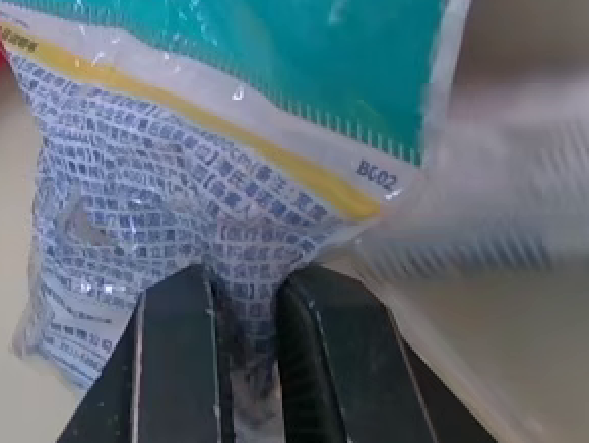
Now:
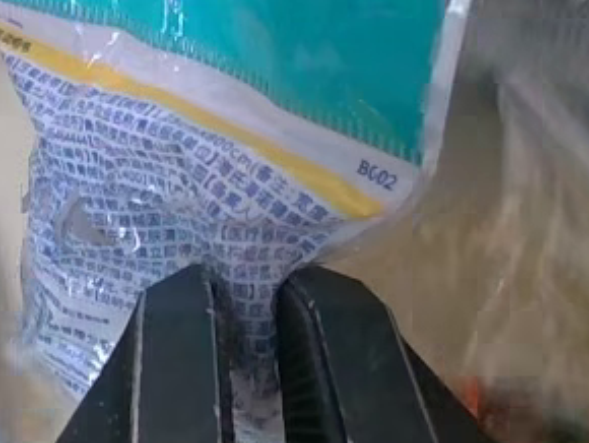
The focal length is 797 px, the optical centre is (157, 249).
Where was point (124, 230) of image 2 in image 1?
moved
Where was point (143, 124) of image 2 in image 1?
moved
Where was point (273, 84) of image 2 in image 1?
moved
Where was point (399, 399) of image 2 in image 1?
on the gripper
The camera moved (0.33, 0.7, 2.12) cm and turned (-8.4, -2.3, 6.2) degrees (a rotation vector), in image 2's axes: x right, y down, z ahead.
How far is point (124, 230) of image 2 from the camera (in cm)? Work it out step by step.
Match in image 1: it moved, so can't triangulate
Estimated depth ≈ 10.1 cm
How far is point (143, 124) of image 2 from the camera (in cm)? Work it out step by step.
Match in image 1: it moved, so can't triangulate
Estimated depth ≈ 9.7 cm
